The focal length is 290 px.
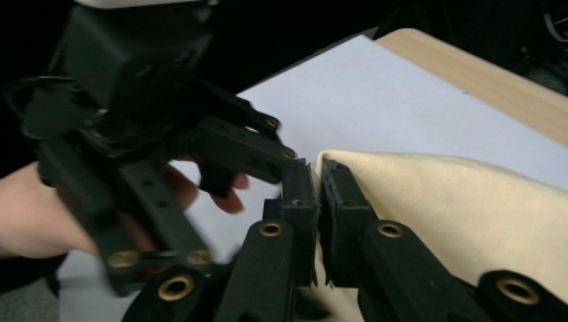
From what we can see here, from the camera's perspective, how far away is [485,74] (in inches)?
15.83

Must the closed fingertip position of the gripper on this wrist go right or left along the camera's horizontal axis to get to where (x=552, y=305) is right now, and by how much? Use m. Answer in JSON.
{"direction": "right", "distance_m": 0.037}

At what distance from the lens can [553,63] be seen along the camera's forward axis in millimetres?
1280

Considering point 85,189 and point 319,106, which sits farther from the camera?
point 319,106

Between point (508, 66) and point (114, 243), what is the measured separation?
1544 millimetres

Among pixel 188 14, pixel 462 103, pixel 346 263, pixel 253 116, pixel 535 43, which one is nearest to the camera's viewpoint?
pixel 346 263

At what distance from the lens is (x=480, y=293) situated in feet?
0.18

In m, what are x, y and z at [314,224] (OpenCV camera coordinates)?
(0.008, 0.017, 0.076)

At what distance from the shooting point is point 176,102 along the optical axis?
0.469ft

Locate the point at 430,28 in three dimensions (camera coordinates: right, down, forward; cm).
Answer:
(64.7, -58.0, 127.1)

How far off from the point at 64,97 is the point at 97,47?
0.04 meters

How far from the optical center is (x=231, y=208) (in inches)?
7.00

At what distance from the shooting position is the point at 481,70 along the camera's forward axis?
0.41 m

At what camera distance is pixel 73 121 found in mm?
126

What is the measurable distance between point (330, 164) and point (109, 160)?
0.298ft

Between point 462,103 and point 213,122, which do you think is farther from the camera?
point 462,103

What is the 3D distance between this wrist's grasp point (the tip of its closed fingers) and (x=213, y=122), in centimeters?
5.8

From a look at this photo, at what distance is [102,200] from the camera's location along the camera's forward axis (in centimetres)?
10.7

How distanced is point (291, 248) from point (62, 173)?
0.10 m

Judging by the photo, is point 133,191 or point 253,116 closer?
point 133,191

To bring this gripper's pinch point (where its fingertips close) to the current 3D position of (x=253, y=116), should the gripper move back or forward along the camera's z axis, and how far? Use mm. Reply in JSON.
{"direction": "forward", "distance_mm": 47}

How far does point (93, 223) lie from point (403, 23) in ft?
4.88

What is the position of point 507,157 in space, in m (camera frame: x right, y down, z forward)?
(0.225, -0.003, 0.291)

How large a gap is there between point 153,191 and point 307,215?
68 mm

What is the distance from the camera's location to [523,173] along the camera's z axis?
0.910 ft

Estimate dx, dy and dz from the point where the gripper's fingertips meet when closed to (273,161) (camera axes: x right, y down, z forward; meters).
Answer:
(-0.014, -0.006, 0.032)

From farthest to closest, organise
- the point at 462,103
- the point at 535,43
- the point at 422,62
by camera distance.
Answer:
the point at 535,43 > the point at 422,62 > the point at 462,103
